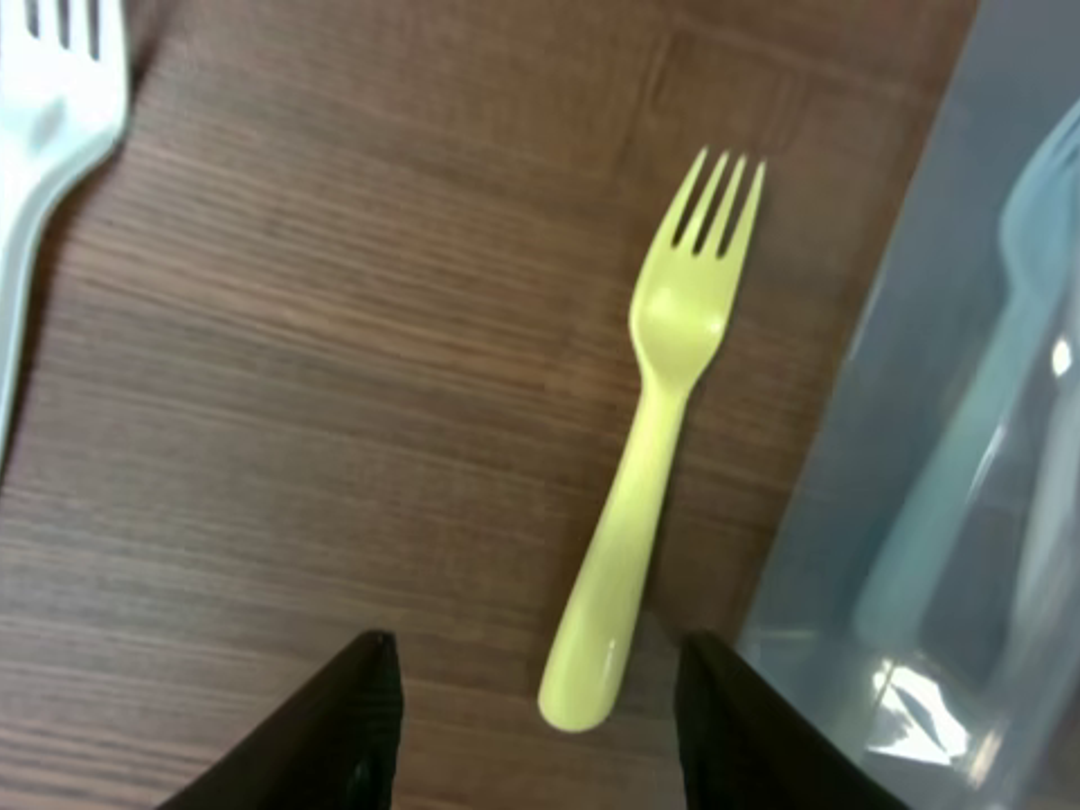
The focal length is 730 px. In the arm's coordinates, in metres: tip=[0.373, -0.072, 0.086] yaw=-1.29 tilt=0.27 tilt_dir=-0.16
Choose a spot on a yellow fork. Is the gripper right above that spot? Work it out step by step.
Yellow fork: pixel (651, 435)
Spot straight below the gripper: (497, 453)
Gap right in the image ~ 0.041 m
Gap up in the image ~ 0.005 m
Image right, in the arm's axes = (cos(yaw), sin(yaw)) = (cos(-1.29), sin(-1.29)) = (0.277, -0.961)
Image up, in the arm's axes = (-sin(yaw), cos(yaw)) = (0.961, 0.277)
Move = gap right * image right + gap up * image up = 0.041 * (0.277, -0.961) + 0.005 * (0.961, 0.277) = (0.016, -0.038) m
Goal = tip + move = (0.373, -0.072) + (0.016, -0.038) = (0.389, -0.110) m
Distance to move = sqrt(0.016**2 + (-0.038)**2) = 0.041 m
Lined up (within 0.02 m)? 0.041 >= 0.02, so no
